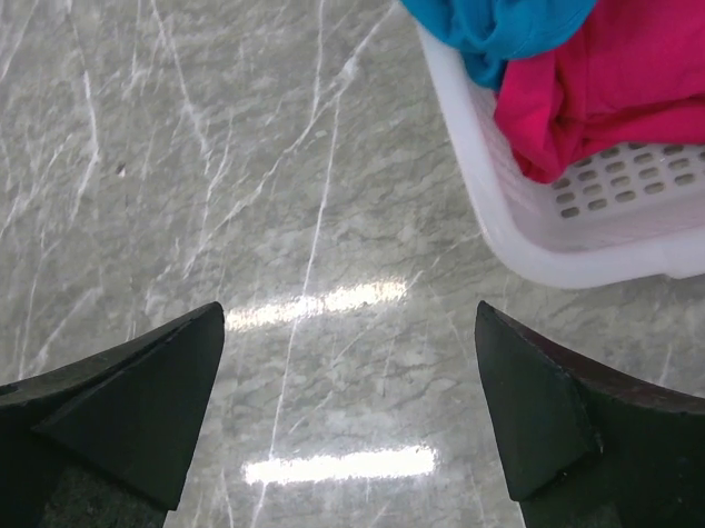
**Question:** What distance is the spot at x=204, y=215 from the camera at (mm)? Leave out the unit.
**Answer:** 368

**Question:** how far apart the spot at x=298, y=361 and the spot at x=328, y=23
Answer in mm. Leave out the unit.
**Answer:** 267

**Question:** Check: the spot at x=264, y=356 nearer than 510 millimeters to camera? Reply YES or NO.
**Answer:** YES

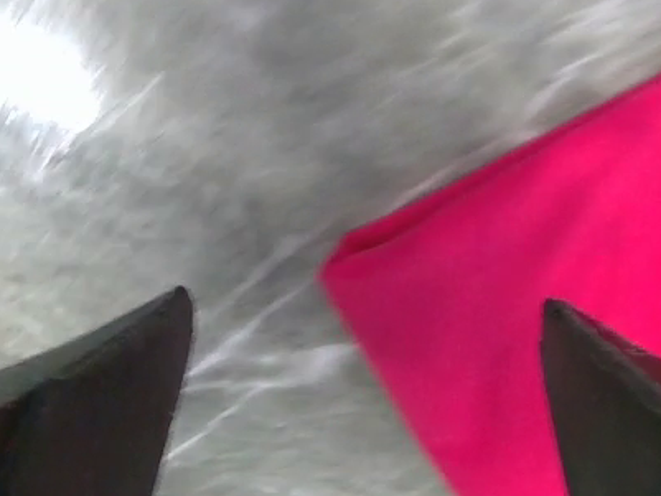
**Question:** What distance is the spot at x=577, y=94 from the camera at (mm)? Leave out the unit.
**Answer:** 186

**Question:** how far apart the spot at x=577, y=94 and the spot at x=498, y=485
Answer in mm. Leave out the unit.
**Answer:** 138

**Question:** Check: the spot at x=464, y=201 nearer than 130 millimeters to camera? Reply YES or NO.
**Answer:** NO

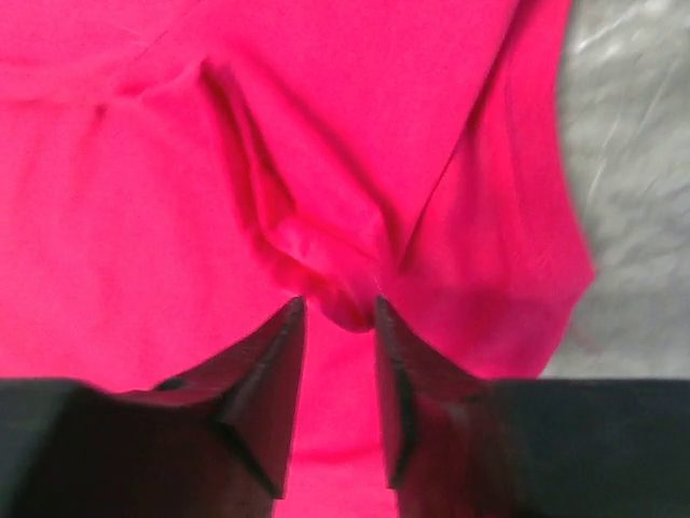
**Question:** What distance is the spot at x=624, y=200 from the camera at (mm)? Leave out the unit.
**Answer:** 170

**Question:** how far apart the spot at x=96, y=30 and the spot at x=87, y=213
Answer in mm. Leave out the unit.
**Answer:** 96

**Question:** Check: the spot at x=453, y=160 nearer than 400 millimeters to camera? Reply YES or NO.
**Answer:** YES

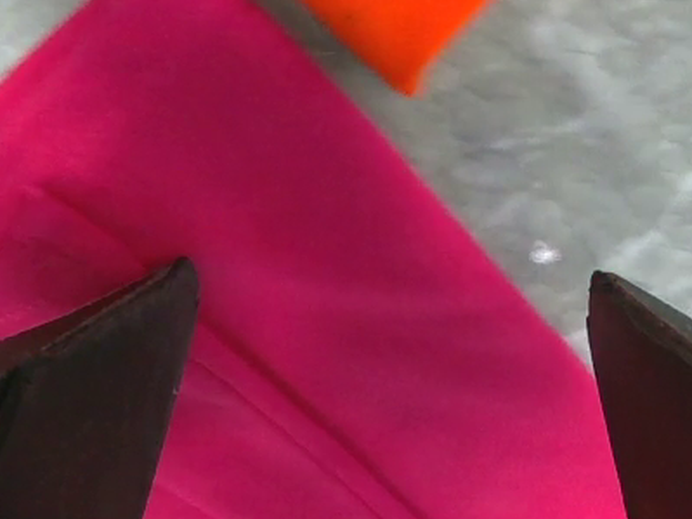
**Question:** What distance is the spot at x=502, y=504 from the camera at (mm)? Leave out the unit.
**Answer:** 212

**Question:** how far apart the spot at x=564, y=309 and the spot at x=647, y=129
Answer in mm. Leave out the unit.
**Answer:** 57

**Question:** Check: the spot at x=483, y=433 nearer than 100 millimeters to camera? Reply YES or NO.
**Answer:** NO

